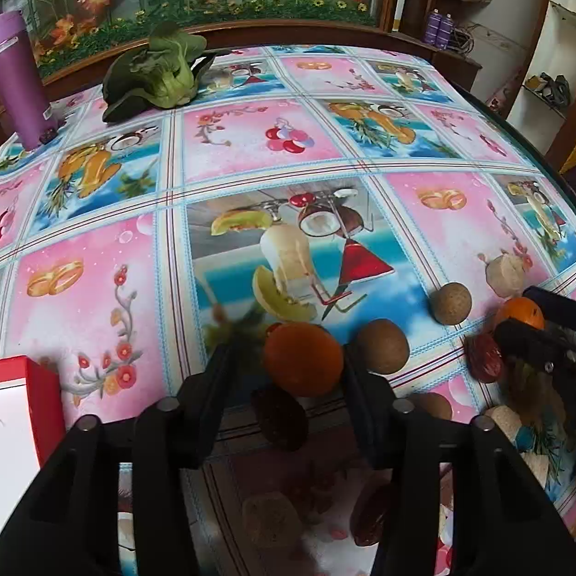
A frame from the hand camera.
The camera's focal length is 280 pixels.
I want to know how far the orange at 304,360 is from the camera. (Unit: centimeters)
The camera is 9.8 centimeters from the orange at 304,360.
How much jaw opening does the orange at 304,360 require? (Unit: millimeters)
30 millimeters
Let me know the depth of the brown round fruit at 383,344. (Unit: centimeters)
Approximately 11.2 centimeters.
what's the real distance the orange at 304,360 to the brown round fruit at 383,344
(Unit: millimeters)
Just about 37 millimeters.
